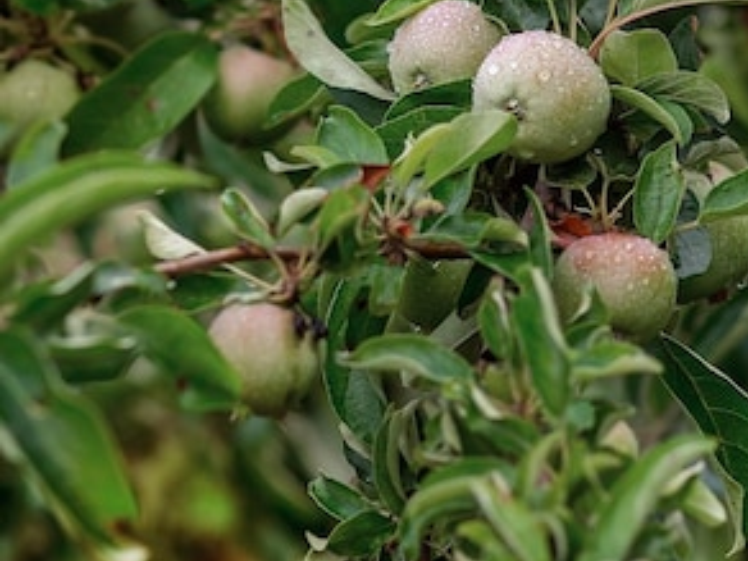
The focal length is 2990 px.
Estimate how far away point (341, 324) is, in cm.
100.5
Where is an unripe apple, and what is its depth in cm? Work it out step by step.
Position in the image: (544, 93)
Edges: (498, 44), (593, 142)
Apparent size = √((593 − 498)² + (142 − 44)²) = 136 px
Real size ≈ 4.6 cm
Depth = focal length × real size / apparent size = 2990 × 4.6 / 136 = 101.1 cm
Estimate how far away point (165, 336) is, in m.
0.96
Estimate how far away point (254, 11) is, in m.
1.25
